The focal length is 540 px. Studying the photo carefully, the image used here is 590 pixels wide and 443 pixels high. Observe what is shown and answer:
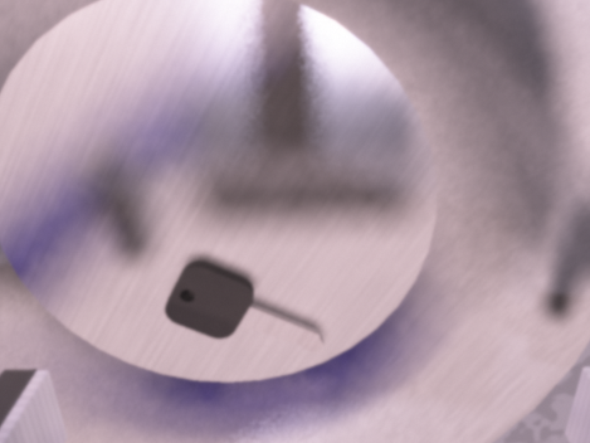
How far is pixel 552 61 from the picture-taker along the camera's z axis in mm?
102

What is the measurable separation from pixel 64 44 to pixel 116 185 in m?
0.03

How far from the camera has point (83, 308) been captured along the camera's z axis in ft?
0.48

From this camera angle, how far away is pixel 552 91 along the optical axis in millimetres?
105

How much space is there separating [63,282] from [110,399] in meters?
0.04

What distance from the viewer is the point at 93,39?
0.372 feet

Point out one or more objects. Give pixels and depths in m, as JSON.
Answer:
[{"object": "plate", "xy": [278, 152], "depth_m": 0.125}, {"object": "key", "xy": [229, 307], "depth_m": 0.143}]

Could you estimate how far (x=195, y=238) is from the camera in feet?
0.45

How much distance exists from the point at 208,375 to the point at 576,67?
12.3 centimetres

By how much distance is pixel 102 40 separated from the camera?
11.3cm

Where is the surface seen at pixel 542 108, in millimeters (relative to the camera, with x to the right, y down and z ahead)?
(51, -23, 108)

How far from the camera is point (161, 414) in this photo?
16.0cm

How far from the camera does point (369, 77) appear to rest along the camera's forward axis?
0.12 m

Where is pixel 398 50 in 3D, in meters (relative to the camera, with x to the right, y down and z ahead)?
(0.022, -0.036, 0.111)
